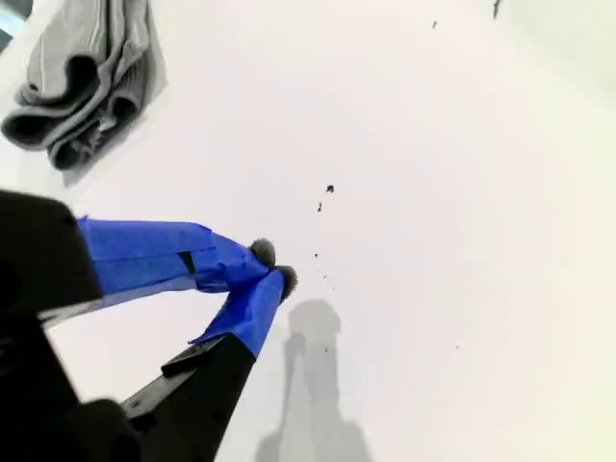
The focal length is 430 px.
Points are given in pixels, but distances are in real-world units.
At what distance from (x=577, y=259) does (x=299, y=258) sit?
3.70 inches

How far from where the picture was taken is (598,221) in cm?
11.8

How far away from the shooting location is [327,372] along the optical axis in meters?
0.149

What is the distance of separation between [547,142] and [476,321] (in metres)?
0.059

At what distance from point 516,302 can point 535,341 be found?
0.011m

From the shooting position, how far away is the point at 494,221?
13.4cm

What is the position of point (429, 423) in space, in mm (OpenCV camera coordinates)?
(34, 55, 125)

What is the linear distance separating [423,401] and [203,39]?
246 millimetres

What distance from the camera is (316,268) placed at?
0.545 feet

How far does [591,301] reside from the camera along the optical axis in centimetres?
11.3

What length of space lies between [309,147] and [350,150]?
0.87 inches

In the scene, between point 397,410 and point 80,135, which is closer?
point 397,410

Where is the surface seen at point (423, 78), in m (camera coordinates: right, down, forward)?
(0.043, -0.059, 0.168)

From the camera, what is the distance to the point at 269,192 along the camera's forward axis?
0.640 feet

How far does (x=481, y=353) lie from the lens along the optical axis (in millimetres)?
123

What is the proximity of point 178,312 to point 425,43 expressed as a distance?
0.519 feet

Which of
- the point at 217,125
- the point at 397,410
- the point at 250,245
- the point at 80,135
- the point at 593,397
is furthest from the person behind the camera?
the point at 80,135

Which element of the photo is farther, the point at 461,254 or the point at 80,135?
the point at 80,135

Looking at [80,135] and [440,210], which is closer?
[440,210]

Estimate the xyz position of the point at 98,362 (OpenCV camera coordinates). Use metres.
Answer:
(-0.109, 0.068, 0.224)

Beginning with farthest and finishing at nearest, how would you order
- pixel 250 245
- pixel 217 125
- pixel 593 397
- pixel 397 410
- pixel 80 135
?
pixel 80 135 > pixel 217 125 > pixel 250 245 > pixel 397 410 > pixel 593 397

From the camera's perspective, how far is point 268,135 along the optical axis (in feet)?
0.688

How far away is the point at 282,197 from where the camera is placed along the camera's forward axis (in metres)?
0.190
